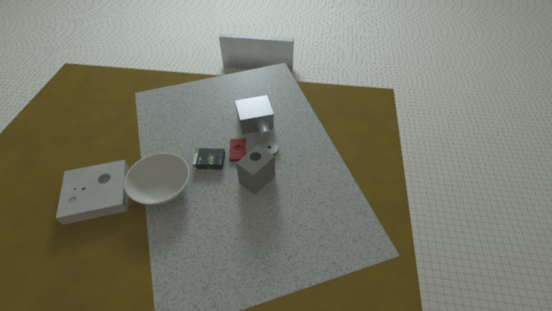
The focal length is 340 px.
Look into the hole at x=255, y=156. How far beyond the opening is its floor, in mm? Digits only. 13
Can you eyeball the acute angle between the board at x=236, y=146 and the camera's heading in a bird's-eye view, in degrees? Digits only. 2
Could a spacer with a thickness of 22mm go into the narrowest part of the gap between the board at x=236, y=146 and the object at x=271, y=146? Yes.
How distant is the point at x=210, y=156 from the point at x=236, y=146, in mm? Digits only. 69
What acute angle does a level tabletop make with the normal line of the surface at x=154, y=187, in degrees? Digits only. 90
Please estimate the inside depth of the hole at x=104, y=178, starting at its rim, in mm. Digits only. 11
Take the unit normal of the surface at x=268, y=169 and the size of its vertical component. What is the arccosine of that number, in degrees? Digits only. 90
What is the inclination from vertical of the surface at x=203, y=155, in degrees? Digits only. 90
